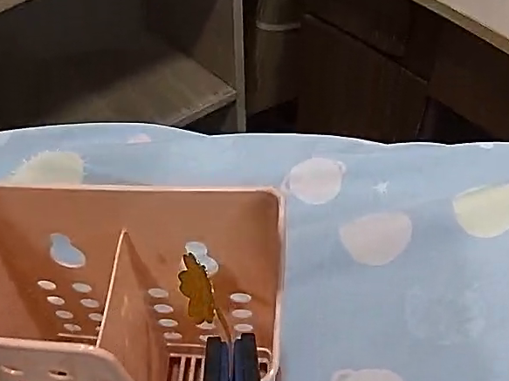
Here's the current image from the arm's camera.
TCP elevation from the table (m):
0.16
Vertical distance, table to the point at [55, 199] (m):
0.13
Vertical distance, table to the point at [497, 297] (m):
0.00
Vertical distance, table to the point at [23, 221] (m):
0.12
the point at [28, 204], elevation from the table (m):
0.13
